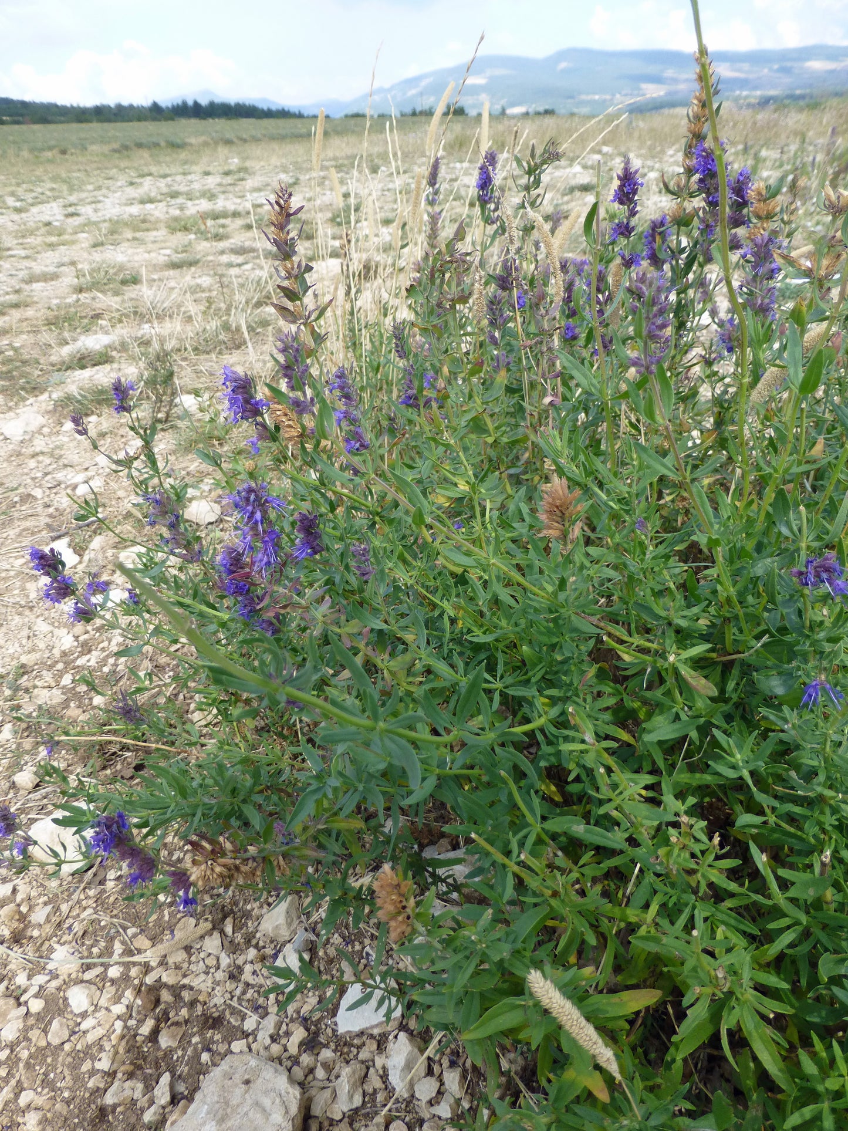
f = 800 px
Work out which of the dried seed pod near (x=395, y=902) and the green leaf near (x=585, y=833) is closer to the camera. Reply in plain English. The dried seed pod.
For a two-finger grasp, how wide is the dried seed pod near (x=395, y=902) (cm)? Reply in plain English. That'd be about 1.4 cm.
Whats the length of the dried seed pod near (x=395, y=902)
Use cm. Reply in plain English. About 2.8 cm, I think.
